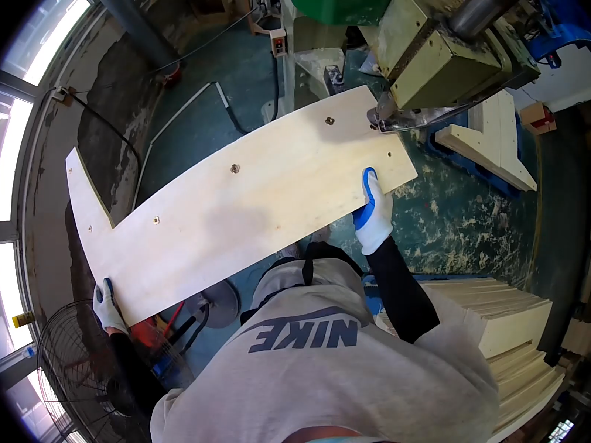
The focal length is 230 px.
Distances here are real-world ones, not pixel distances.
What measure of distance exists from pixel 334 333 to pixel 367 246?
0.591 ft

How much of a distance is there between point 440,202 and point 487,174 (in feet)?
1.81

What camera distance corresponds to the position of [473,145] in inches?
42.26

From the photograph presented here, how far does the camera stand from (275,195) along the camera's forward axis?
0.40 metres

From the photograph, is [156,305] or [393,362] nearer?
[393,362]

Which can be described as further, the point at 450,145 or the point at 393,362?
the point at 450,145

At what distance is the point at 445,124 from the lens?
1213 millimetres

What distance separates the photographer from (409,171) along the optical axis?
0.40m

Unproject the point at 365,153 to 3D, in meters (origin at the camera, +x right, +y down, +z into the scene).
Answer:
(0.129, -0.128, 0.397)

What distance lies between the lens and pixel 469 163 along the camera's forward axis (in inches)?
51.01

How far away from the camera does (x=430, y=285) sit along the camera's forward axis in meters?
1.13

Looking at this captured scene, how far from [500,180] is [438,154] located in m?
0.68

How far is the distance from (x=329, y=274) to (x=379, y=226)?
0.24 metres

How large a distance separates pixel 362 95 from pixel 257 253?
373 millimetres

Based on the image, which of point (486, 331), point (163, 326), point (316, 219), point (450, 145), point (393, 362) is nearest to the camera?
point (393, 362)

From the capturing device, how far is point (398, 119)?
1.211ft

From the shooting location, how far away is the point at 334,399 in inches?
6.40

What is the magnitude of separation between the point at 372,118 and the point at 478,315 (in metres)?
0.91

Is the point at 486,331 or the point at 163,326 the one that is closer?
the point at 486,331

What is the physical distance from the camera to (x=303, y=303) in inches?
15.03

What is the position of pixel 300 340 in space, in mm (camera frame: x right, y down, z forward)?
(4, 157, 269)

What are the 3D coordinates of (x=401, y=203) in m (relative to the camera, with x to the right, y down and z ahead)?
(0.714, -0.128, 1.412)

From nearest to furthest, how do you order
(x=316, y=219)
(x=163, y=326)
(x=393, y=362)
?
(x=393, y=362) < (x=316, y=219) < (x=163, y=326)
